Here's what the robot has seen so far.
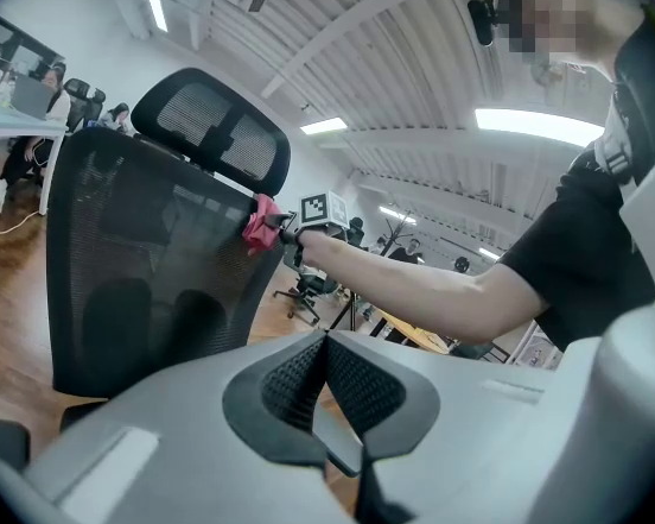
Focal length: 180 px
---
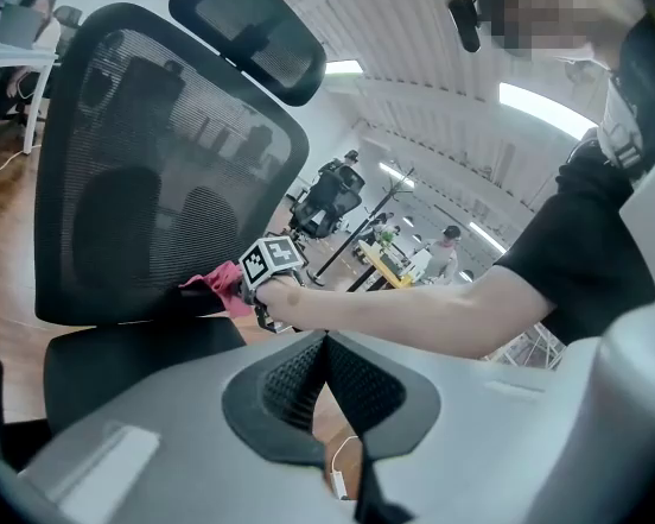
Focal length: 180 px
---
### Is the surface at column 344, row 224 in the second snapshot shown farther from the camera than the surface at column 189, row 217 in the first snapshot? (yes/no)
Yes

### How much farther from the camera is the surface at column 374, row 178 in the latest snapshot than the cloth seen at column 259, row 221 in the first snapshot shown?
3938 mm

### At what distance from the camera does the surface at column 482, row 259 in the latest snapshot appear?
4054 mm

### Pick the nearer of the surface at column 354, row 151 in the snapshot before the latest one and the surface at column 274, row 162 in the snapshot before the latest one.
The surface at column 274, row 162 in the snapshot before the latest one

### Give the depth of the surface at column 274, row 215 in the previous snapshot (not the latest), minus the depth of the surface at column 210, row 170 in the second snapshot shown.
123 mm

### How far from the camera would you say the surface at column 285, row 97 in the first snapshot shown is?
2659 mm

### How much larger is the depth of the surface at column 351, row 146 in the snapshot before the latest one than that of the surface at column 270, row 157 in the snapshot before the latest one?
2756 mm

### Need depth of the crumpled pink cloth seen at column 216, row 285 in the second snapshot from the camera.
342 mm

